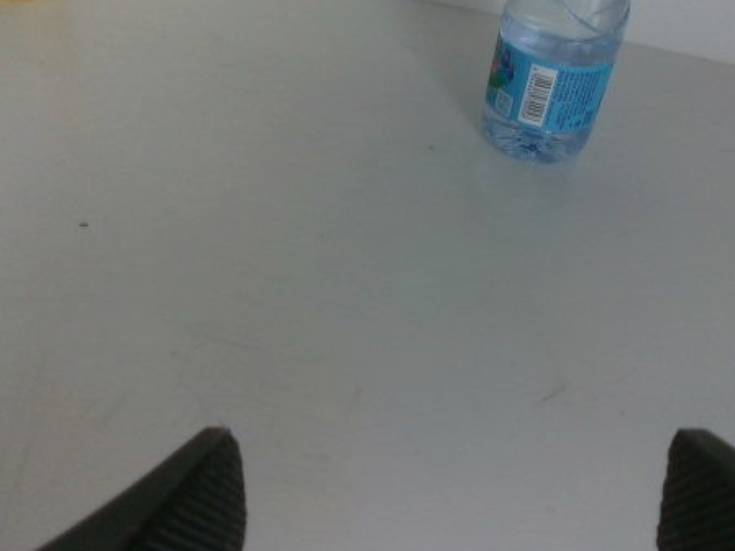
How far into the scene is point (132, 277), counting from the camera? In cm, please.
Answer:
It's about 31.6cm away.
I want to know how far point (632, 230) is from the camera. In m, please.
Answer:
Its depth is about 0.386m.
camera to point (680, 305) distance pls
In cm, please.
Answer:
About 34.4cm.
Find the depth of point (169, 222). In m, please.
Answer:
Point (169, 222) sits about 0.346m away.
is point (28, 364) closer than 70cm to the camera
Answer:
Yep.
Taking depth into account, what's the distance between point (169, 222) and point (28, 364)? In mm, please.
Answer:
It's about 95mm.
